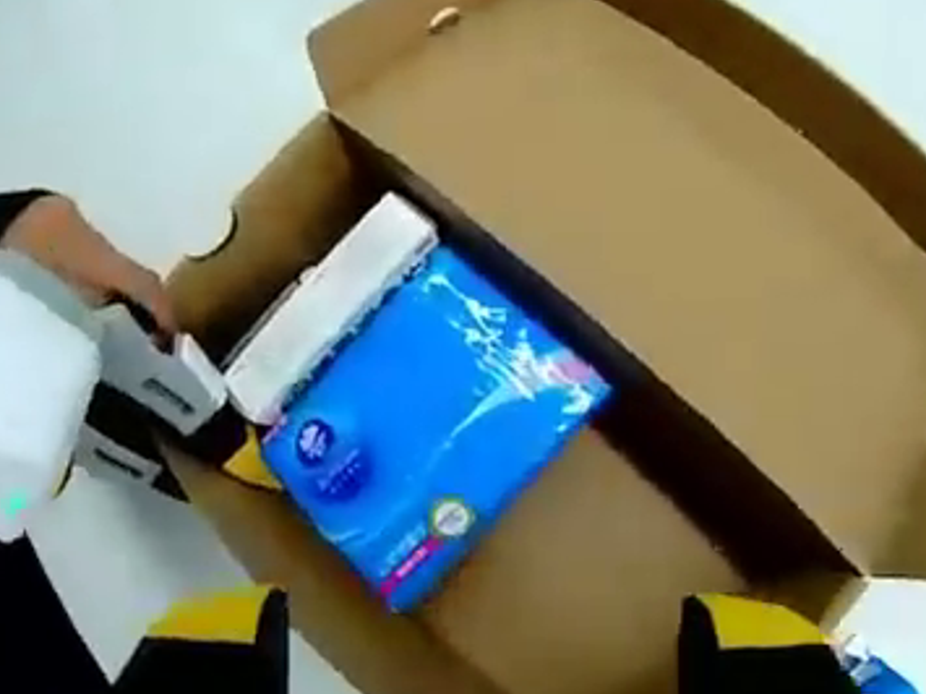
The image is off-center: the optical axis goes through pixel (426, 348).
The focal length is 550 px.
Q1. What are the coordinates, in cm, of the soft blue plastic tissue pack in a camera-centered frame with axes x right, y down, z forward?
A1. (-0.3, 1.7, 21.9)

